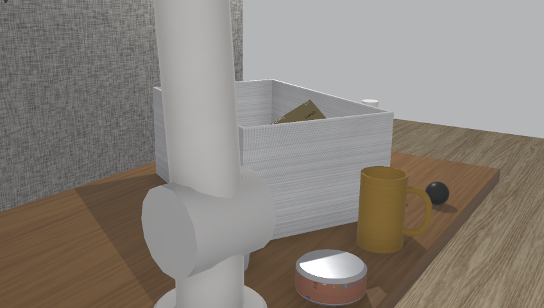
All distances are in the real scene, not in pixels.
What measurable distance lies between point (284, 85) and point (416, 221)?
404 mm

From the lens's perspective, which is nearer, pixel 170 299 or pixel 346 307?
pixel 170 299

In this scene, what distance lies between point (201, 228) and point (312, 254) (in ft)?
0.790

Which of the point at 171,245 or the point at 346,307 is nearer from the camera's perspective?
the point at 171,245

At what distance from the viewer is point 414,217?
36.43 inches

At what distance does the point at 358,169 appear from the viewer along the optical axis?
882 millimetres

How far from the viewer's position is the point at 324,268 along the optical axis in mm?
673

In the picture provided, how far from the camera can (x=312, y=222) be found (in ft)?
2.831

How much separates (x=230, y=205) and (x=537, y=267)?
2.400 meters

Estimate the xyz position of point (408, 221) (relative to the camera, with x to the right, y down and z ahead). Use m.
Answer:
(0.216, 0.107, 0.909)

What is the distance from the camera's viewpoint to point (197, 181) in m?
0.522

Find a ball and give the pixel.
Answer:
[437, 192]

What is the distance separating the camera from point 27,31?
3.158 feet

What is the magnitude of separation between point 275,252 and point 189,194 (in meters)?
0.305

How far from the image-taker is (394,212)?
0.782 m

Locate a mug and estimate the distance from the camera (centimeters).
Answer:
(387, 209), 77.9 centimeters

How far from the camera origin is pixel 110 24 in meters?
1.107

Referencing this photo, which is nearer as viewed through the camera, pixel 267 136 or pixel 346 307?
pixel 346 307

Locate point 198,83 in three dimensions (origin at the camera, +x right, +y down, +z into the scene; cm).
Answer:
(-6.4, -6.1, 50.5)

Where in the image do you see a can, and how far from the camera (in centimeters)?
(330, 277), 65.2 centimeters
